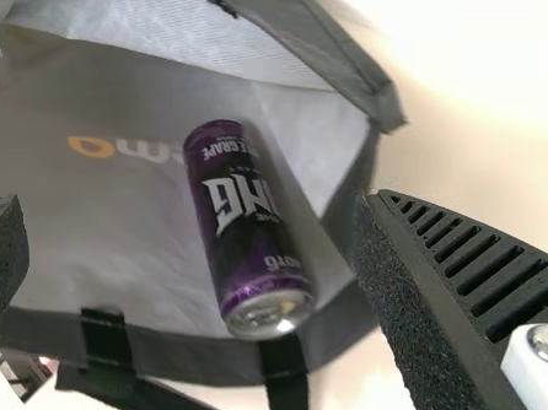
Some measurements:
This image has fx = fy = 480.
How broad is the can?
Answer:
The can: about 5.2 cm.
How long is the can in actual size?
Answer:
Roughly 16.0 cm at its longest.
